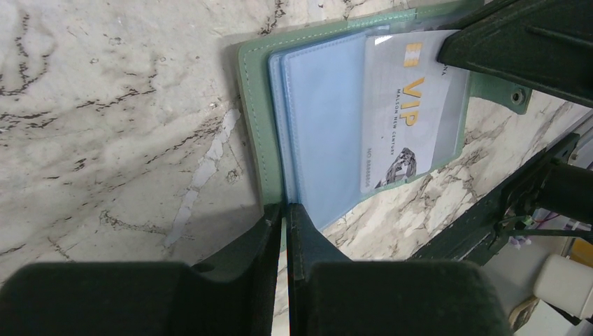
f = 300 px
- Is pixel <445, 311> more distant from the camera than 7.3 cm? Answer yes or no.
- no
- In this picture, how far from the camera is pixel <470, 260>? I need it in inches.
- 13.9 in, roughly.
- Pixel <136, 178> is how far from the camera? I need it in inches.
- Pixel <136, 178> sits about 4.3 in away.
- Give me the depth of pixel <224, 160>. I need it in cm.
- Estimated at 12.8 cm.
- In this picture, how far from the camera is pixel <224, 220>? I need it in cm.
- Somewhere near 13.8 cm.
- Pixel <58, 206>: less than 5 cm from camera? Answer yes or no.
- no
